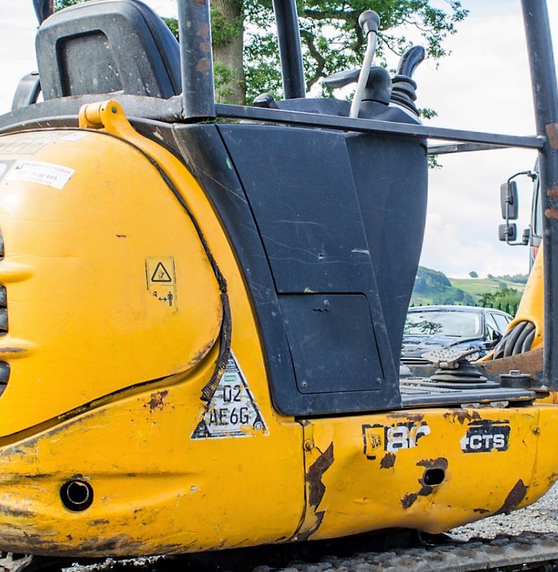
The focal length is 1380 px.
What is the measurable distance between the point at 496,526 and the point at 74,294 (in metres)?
5.34

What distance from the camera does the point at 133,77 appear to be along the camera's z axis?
4.04m

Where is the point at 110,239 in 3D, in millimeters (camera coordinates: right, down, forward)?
(-426, -120, 3569)

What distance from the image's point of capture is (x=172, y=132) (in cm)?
381

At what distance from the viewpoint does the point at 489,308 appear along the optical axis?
57.7 feet

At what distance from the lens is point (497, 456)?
4349 millimetres

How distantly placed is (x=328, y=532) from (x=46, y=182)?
50.2 inches

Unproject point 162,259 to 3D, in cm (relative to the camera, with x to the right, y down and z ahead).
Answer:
(-30, -7, 362)

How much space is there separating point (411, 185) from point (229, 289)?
2.68ft

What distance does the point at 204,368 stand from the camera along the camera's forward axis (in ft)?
12.0

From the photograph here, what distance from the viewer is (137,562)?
570cm

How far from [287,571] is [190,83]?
4.67 ft

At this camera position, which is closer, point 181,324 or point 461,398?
point 181,324

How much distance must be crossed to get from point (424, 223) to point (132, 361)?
1168mm

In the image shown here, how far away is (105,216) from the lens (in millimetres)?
3583

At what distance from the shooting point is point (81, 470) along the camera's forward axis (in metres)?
3.55

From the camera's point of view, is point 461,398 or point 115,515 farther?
point 461,398

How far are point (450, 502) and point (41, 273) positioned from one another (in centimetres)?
149

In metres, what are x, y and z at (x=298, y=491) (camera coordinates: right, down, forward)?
(0.06, 0.56, 3.82)

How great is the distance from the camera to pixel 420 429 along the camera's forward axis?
409cm
